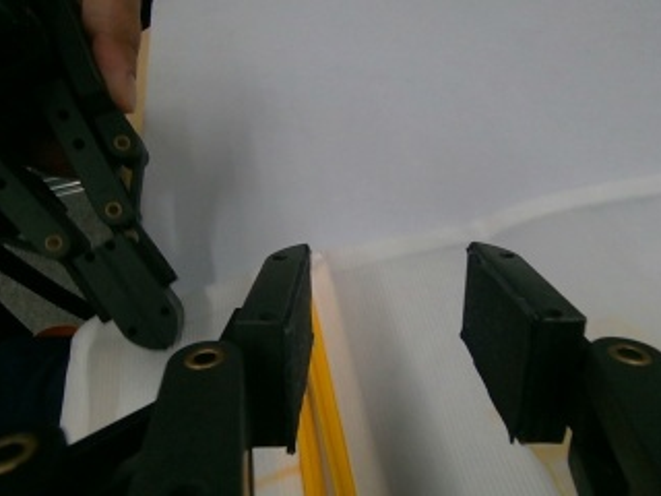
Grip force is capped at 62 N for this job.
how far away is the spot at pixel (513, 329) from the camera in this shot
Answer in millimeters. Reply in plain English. 74 mm.
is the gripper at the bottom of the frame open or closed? It's open.
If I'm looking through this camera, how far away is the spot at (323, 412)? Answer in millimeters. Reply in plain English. Its depth is about 141 mm.
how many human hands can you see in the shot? One hand is visible, at the top left.
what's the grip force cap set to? The grip force cap is 62 N.
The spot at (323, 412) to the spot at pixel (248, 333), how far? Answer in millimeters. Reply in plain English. Estimated: 81 mm.
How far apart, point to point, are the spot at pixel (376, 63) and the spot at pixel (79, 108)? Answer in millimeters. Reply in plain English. roughly 159 mm
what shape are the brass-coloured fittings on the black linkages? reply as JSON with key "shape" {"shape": "round"}
